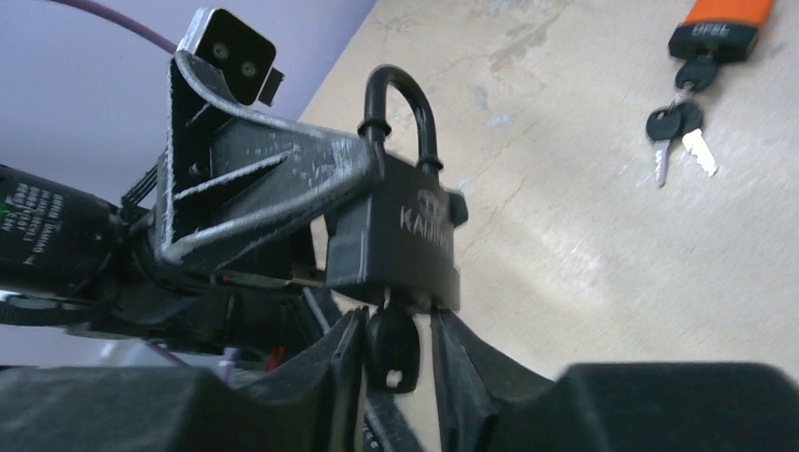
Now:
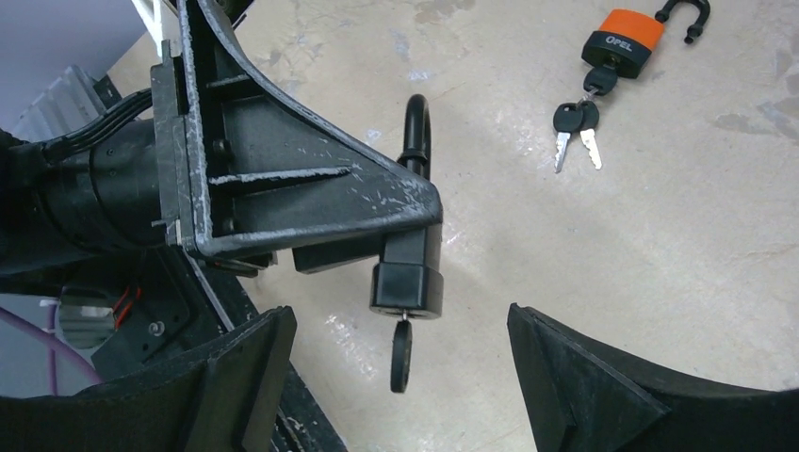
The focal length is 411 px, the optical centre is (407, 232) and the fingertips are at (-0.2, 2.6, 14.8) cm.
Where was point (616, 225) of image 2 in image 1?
[751, 236]
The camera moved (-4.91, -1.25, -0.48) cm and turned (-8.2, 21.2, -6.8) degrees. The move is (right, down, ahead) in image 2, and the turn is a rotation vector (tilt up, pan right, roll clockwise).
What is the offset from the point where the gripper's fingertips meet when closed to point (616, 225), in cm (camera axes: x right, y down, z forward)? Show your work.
In image 1: (751, 236)
Lens distortion: small
Corrected for the turn = (751, 236) rotated by (8.2, -21.2, 6.8) degrees = (548, 206)
Parallax in x = 548 − 616 = -68 px
Pixels from centre = 548 − 407 = 141 px
Depth = (focal length × move right − pixels from centre × move ahead) ÷ parallax = (411 × (-4.91) − 141 × (-0.48)) ÷ (-68) = (-2018.01 − (-67.68)) ÷ (-68) = -1950.33 ÷ (-68) = 28.7 cm
Right of the camera ≈ 14.8 cm
Down from the camera ≈ -0.5 cm
Offset = (right, down, depth) − fingertips = (14.8, -0.5, 28.7) − (-0.2, 2.6, 14.8) = (15.0, -3.1, 13.9) cm
If I closed now, would that point be between the fingertips? no
